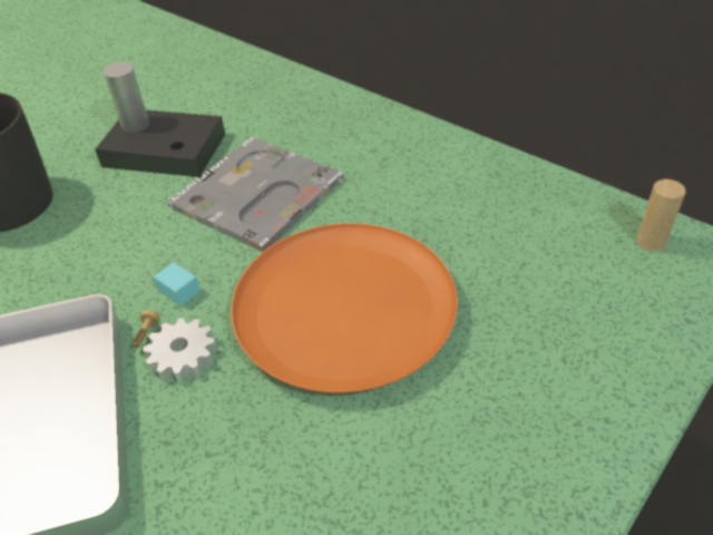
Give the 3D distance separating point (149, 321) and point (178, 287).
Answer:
Approx. 3.3 cm.
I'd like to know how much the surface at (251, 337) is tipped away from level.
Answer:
Approx. 24°.
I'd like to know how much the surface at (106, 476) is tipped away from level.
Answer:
Approx. 0°.
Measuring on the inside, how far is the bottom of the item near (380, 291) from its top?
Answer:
Approx. 1.1 cm.
